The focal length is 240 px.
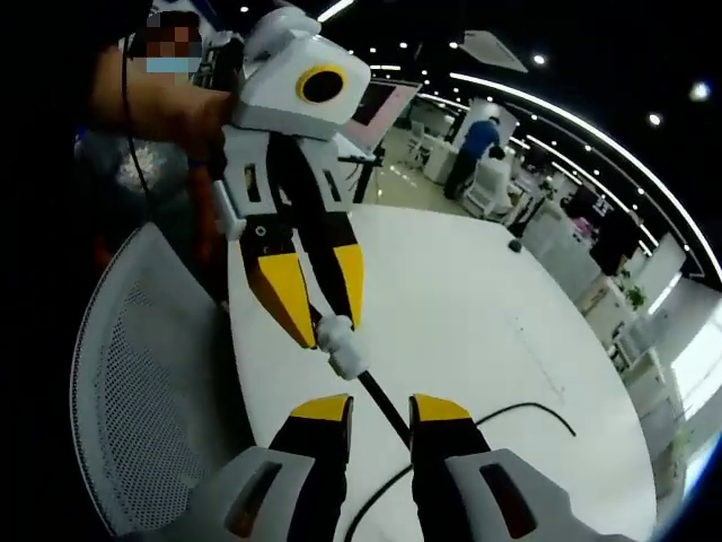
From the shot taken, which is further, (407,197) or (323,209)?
(407,197)

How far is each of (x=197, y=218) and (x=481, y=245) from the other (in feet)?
3.036

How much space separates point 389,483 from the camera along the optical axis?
206 millimetres

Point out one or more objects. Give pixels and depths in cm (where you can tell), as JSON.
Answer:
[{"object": "gland", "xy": [340, 341], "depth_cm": 11.5}, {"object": "cable", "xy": [381, 405]}]

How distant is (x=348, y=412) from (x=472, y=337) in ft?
1.348

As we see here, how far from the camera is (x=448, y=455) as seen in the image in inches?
2.27

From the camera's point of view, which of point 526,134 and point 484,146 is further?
point 526,134

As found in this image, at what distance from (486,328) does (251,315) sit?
45.6cm

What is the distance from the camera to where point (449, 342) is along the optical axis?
15.94 inches

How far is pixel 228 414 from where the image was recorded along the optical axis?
0.700ft

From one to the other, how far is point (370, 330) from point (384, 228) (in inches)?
12.77

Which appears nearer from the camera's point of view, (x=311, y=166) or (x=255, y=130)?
(x=255, y=130)

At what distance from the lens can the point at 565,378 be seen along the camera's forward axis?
0.431 m

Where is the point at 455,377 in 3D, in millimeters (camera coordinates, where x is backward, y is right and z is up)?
(-353, 137, -160)

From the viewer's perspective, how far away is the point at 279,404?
241 millimetres

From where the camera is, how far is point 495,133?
7.931 ft

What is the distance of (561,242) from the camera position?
3.087 feet

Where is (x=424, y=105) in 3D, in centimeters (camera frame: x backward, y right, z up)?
(-455.9, 128.7, 423.5)
